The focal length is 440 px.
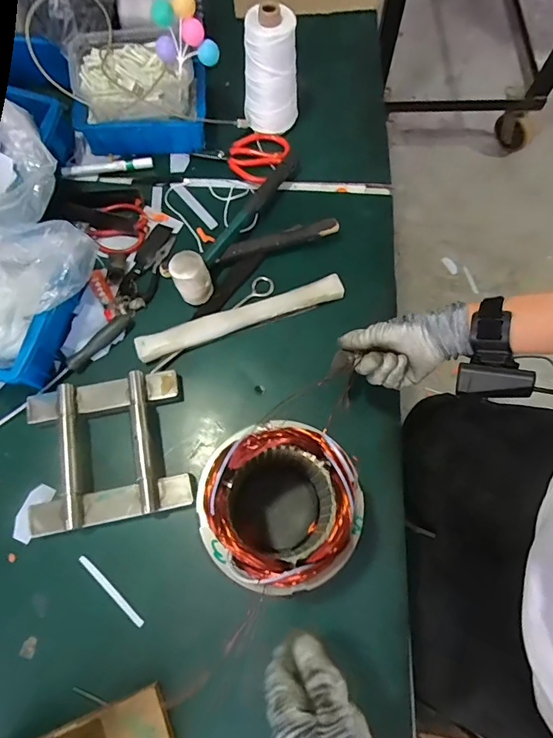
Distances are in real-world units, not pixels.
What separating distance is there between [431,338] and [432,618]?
305 mm

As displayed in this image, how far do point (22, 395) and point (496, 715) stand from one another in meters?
0.636

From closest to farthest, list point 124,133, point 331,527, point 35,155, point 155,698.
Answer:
1. point 331,527
2. point 155,698
3. point 35,155
4. point 124,133

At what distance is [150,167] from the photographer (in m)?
0.688

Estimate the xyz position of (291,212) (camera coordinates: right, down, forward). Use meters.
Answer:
(0.024, -0.242, 0.674)

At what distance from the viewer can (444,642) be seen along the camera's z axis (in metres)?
0.455

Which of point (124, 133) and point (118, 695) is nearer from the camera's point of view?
point (118, 695)

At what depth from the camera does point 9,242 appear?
21.48 inches

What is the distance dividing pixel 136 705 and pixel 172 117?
0.747 metres

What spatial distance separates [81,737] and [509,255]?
1.589 meters

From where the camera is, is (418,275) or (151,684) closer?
(151,684)

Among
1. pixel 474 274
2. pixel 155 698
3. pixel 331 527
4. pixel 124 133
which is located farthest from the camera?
pixel 474 274

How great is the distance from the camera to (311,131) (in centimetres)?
70.9

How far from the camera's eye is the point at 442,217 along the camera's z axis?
149.7cm

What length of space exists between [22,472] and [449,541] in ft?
1.699

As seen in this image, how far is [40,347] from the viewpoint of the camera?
0.577 meters

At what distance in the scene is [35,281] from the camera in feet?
1.740

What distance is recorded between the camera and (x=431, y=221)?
1.488 metres

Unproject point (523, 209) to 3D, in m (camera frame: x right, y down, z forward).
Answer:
(0.852, -0.552, 1.505)

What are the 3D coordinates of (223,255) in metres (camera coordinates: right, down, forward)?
(-0.077, -0.165, 0.637)

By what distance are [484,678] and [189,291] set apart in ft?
1.740

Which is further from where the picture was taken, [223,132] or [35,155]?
[223,132]

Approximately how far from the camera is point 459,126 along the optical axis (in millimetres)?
1549
